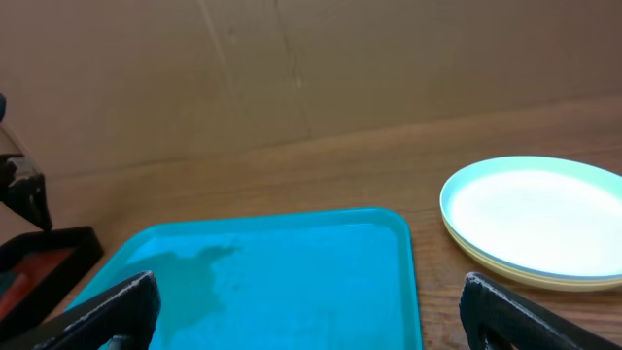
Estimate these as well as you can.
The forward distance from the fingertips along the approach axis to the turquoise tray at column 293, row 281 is 7.6 in.
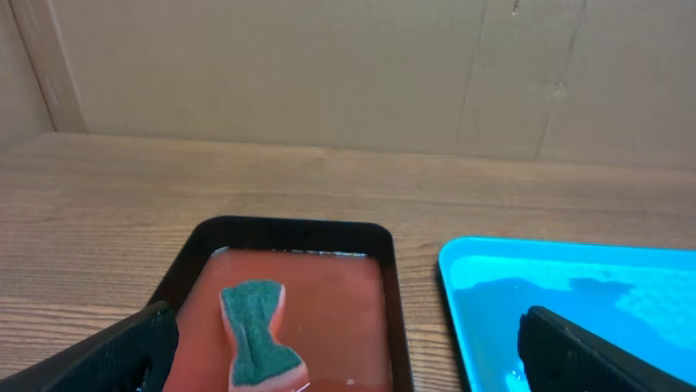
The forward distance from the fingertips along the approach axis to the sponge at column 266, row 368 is 3.3 in.
